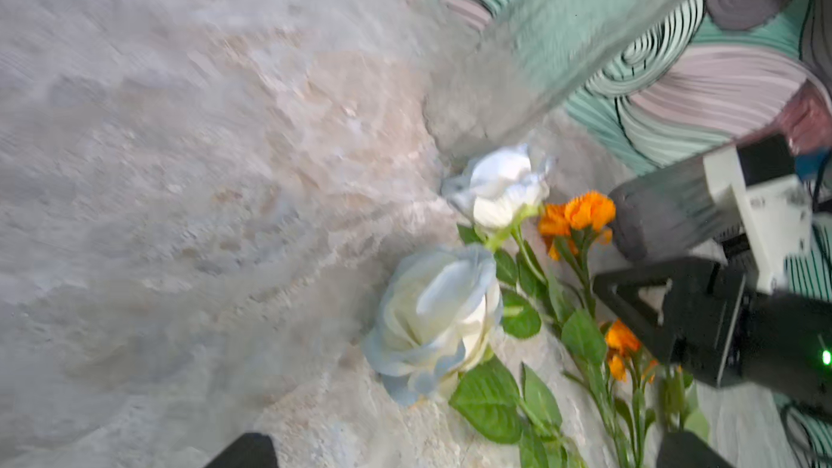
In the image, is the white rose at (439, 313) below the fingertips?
No.
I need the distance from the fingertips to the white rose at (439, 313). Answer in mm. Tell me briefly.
Around 104 mm, I'd say.
